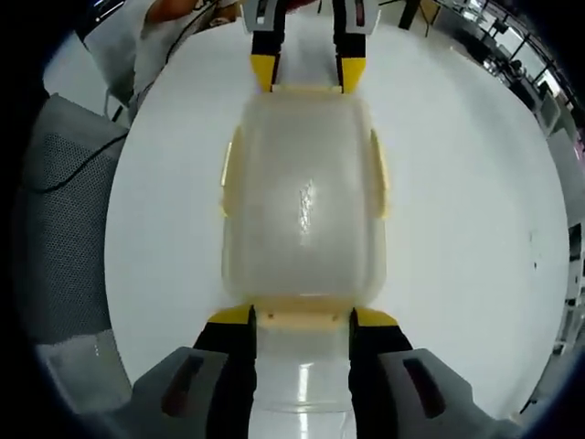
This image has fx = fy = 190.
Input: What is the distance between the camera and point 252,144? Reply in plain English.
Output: Roughly 0.142 m from the viewpoint.
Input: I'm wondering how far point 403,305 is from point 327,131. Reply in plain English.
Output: That's roughly 0.149 m.
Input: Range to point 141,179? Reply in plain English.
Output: Around 0.143 m.
